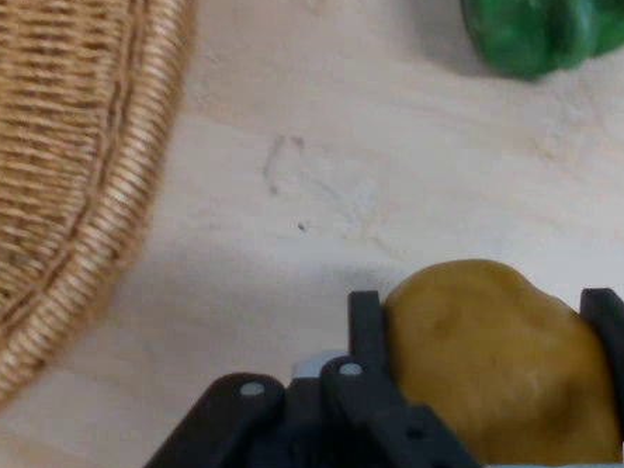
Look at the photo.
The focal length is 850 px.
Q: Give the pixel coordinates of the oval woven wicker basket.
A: (23, 128)
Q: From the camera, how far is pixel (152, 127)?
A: Approximately 275mm.
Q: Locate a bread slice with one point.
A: I don't see a bread slice.
